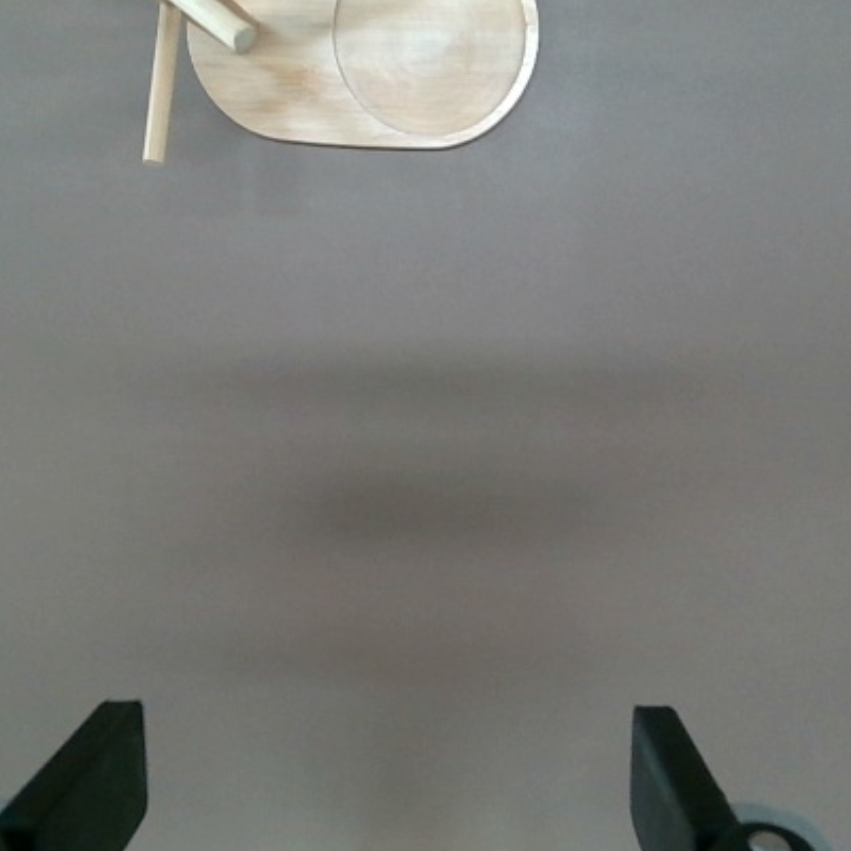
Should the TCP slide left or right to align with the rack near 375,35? Left.
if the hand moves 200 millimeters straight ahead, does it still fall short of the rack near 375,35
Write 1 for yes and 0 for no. 1
